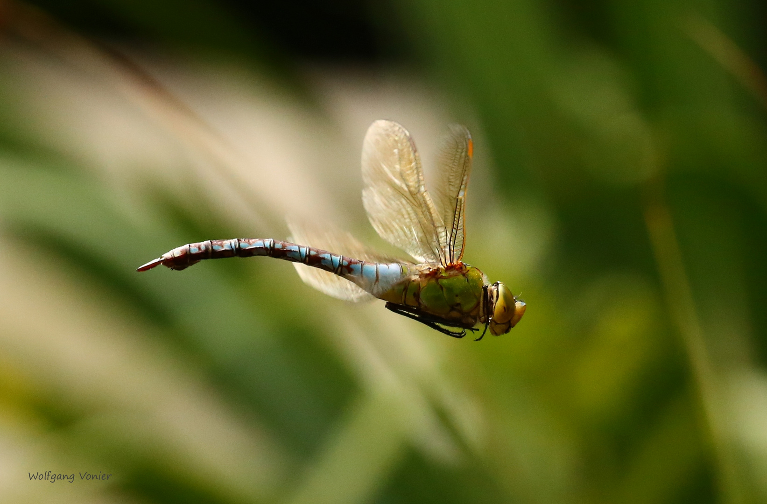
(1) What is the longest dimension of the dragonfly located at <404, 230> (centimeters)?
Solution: 7.5 centimetres
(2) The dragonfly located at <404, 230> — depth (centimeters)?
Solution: 18.3 centimetres
